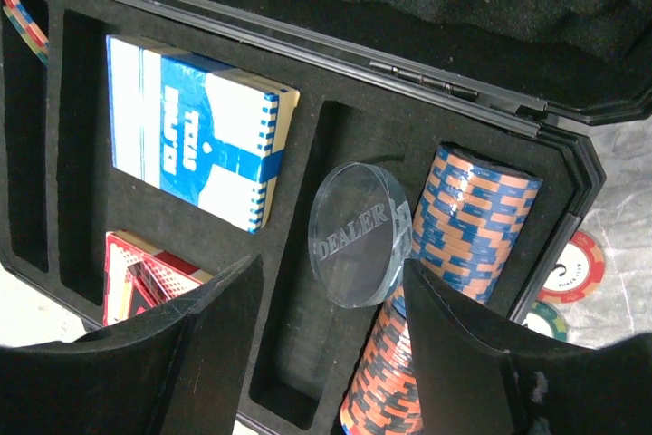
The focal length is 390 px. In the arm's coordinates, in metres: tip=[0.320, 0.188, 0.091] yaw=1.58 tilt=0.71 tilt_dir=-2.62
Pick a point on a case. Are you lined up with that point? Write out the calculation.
Case: pixel (407, 88)
Going straight down, the gripper lands at: (353, 246)
Error right in the image ≈ 0.020 m
Error up in the image ≈ 0.065 m
Image right, in the arm's axes = (cos(yaw), sin(yaw)) = (cos(1.58), sin(1.58)) = (-0.009, 1.000)
Image up, in the arm's axes = (-sin(yaw), cos(yaw)) = (-1.000, -0.009)
Move = error right × image right + error up × image up = 0.020 × (-0.009, 1.000) + 0.065 × (-1.000, -0.009) = (-0.065, 0.019) m
Target = tip + move = (0.320, 0.188) + (-0.065, 0.019) = (0.255, 0.207) m
Distance to move = √((-0.065)² + 0.019²) = 0.068 m
Lined up (within 0.02 m)? 0.068 ≥ 0.02, so no
